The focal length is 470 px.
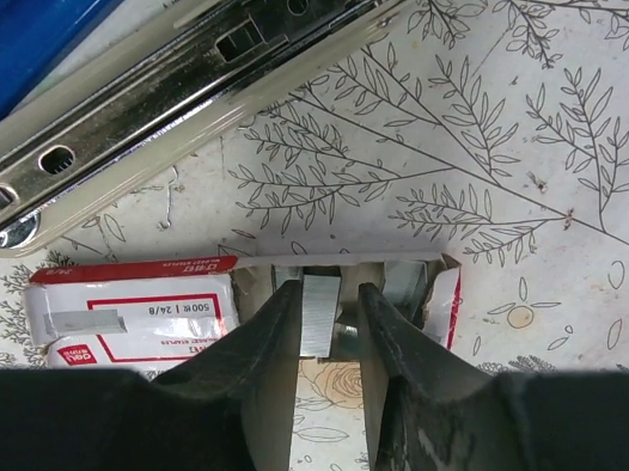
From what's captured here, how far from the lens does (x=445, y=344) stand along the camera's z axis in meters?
0.16

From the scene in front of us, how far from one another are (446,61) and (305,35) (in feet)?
0.13

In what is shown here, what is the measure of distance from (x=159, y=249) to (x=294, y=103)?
0.219ft

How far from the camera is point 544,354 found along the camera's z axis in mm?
166

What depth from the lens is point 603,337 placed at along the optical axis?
161 mm

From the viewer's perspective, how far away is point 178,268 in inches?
5.91

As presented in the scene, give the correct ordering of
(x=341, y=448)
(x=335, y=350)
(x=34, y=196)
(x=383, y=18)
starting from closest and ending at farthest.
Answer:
(x=383, y=18) → (x=34, y=196) → (x=335, y=350) → (x=341, y=448)

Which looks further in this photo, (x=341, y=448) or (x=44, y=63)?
(x=341, y=448)

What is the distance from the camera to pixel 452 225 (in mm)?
147

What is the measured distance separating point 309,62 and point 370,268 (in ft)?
0.21

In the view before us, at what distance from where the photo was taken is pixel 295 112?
5.33 inches

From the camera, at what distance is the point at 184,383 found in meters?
0.07

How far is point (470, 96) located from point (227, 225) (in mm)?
83

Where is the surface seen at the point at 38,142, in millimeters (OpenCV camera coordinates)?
(-79, -27, 137)

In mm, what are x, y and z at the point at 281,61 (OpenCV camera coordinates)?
(-9, -46, 124)

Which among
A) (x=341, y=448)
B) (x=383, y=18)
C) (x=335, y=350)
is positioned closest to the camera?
(x=383, y=18)

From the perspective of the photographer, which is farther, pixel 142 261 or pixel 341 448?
pixel 341 448

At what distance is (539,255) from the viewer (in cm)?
14.9

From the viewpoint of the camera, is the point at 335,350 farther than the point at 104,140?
Yes

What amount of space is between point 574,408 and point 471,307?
13.3cm

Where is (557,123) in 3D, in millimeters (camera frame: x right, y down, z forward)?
(70, -32, 131)

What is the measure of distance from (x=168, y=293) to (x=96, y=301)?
24mm

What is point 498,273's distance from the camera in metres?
0.15
